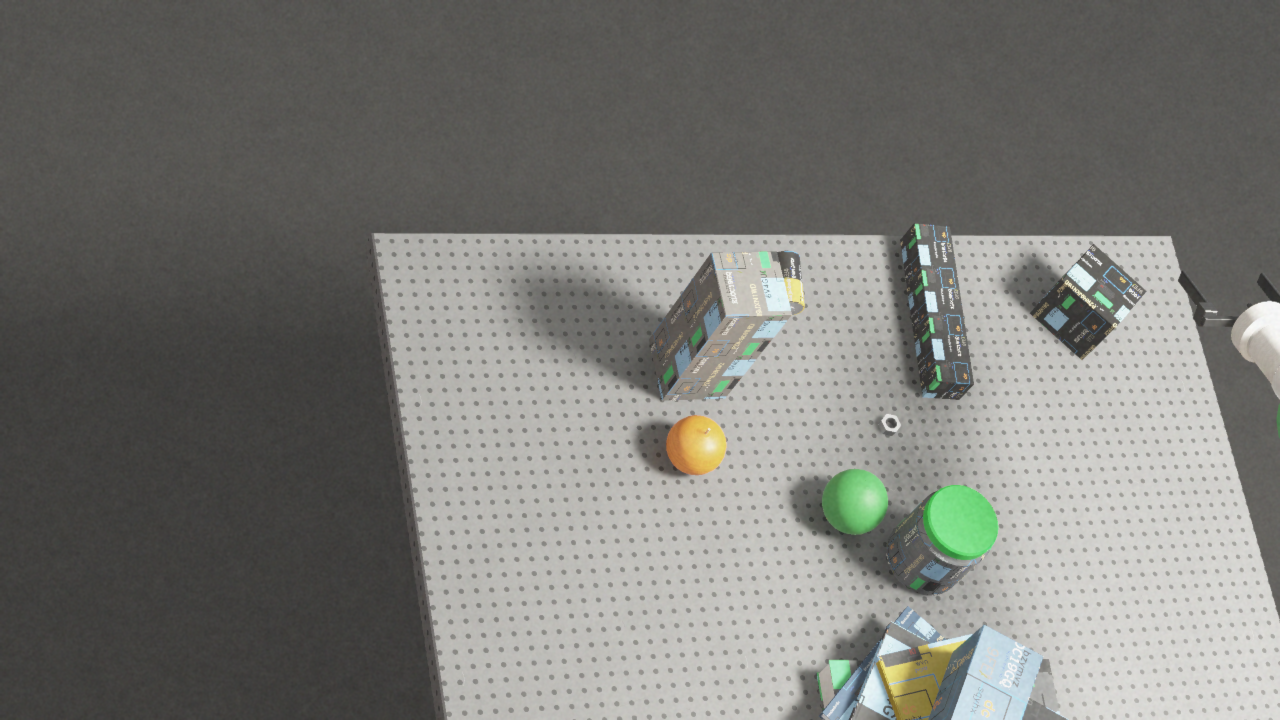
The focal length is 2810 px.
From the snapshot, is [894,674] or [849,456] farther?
[849,456]

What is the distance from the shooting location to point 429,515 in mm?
2721

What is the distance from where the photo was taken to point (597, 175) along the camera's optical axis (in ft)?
13.399

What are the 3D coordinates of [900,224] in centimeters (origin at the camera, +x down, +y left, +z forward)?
(-20.3, -39.1, 422.3)

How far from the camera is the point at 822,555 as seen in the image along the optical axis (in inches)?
111.98

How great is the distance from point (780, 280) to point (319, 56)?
1451mm

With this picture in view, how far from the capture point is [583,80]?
13.624ft

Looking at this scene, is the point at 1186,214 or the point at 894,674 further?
the point at 1186,214

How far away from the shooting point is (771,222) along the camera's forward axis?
414.7 centimetres

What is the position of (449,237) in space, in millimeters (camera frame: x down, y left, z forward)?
(-125, 194, 2871)

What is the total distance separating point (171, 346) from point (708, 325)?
47.54 inches

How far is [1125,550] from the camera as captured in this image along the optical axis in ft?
9.736

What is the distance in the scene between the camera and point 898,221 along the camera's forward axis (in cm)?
422.4

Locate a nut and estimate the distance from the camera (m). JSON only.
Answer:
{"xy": [886, 428], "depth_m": 2.927}

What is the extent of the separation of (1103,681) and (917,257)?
49.0 cm

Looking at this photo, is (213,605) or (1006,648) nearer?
(1006,648)

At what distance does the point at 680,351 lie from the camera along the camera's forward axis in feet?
9.233

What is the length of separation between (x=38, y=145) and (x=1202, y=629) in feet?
5.715
